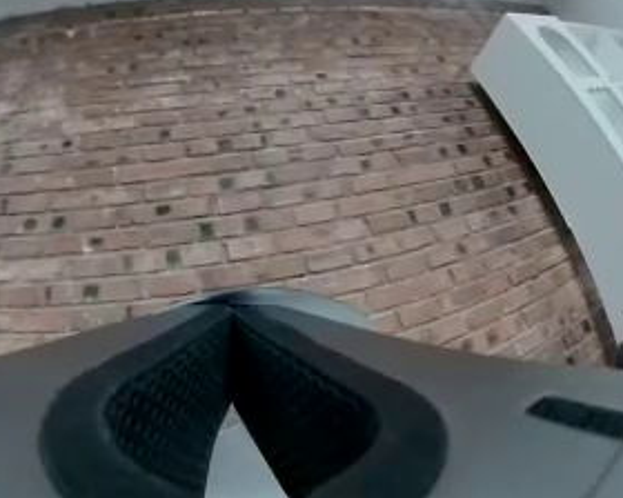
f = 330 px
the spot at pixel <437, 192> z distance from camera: 98.8 cm.
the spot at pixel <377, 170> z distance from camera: 96.4 cm.
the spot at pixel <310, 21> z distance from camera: 114.8 cm.
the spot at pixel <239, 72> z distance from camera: 96.8 cm.
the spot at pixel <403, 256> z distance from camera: 89.3 cm.
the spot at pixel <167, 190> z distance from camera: 78.5 cm.
